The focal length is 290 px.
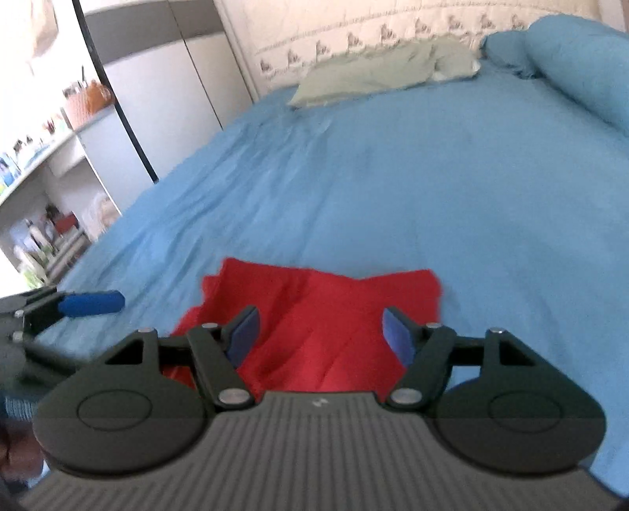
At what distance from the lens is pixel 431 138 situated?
1.467 feet

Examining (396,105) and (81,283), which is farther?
(396,105)

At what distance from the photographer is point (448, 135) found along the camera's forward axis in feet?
1.45

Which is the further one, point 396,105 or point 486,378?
point 396,105

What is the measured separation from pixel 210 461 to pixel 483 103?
716mm

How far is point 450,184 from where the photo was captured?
0.33 metres

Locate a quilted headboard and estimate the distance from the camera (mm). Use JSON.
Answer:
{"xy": [393, 35], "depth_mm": 938}

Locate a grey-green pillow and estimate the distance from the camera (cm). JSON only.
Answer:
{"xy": [381, 70], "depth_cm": 79.5}

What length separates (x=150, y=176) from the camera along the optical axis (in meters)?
0.87

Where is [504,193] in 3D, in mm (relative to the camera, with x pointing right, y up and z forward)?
(214, 66, 287)

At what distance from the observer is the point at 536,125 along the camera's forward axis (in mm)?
388

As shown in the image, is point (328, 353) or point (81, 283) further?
point (81, 283)

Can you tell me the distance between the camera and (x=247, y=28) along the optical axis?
1131 millimetres

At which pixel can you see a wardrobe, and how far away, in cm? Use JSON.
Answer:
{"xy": [165, 98], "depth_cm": 90.9}

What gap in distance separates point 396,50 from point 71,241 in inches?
54.11

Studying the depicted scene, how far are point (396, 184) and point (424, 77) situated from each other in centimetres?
61.6

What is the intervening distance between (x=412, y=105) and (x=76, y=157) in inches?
37.85

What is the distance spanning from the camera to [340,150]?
20.33 inches

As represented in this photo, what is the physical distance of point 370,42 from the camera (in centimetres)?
99.0

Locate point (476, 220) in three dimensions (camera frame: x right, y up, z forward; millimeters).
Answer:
(163, 31, 272)
